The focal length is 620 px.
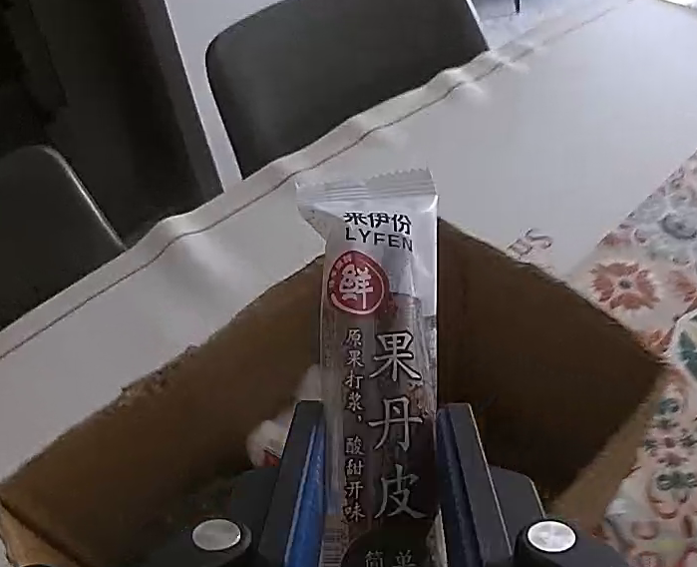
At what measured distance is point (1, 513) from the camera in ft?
0.671

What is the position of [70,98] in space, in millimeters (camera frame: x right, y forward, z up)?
(-722, 1416, 469)

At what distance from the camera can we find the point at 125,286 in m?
0.512

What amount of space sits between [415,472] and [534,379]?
0.636 ft

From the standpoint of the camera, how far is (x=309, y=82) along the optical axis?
25.51 inches

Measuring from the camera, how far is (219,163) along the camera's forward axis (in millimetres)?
1547

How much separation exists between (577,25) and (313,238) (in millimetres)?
519

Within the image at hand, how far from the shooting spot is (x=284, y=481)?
9.7cm

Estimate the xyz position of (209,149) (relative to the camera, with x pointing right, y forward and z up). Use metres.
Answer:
(-0.352, 1.497, 0.336)

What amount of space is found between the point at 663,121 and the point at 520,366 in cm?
42.5

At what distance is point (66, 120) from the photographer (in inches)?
56.75

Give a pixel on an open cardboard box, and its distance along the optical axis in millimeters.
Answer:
[588, 387], 255 millimeters

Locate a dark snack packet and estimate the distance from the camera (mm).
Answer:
[385, 387], 118 mm

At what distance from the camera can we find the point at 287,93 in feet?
2.087

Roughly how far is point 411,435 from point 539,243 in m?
0.391

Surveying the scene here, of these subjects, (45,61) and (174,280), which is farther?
(45,61)

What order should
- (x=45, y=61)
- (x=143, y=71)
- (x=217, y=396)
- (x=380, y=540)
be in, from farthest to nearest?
(x=143, y=71) → (x=45, y=61) → (x=217, y=396) → (x=380, y=540)

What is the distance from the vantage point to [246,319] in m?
0.259

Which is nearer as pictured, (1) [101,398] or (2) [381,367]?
(2) [381,367]
